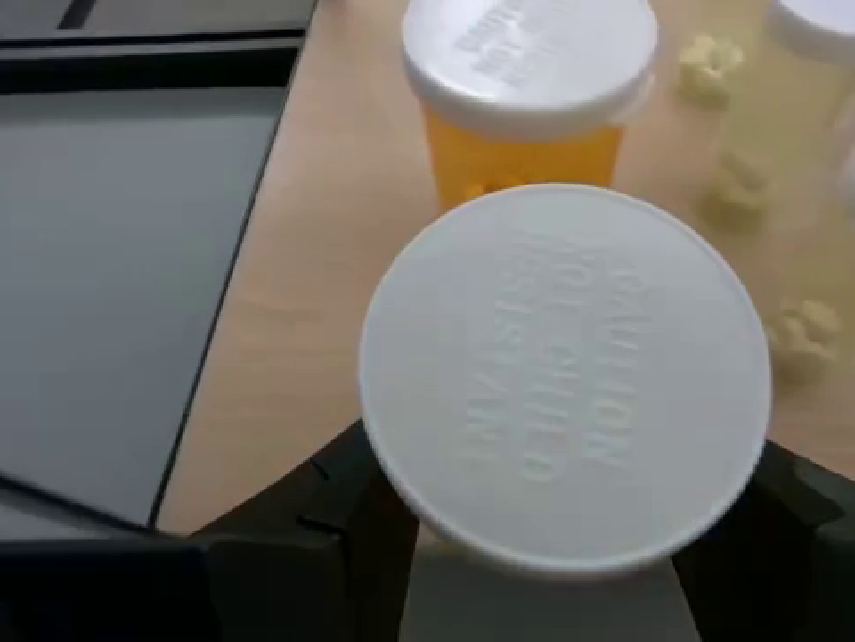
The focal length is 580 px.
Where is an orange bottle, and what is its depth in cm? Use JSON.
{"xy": [528, 98], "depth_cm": 9.7}
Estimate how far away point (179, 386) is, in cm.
19.5
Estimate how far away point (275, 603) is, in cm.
4.4
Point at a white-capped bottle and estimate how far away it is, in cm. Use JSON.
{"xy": [569, 378], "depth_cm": 6.2}
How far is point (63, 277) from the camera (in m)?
0.217
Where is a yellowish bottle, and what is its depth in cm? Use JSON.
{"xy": [816, 81], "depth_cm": 11.5}
